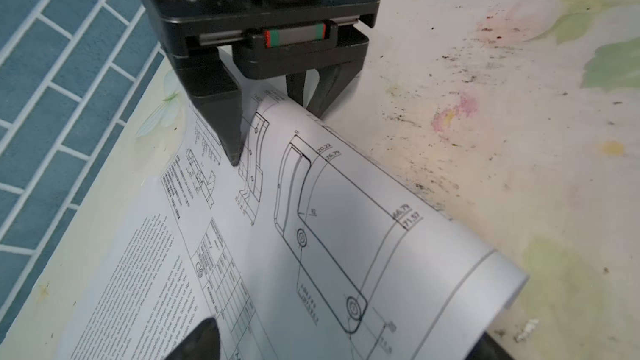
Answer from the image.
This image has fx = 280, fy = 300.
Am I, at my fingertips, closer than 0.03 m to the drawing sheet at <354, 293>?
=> yes
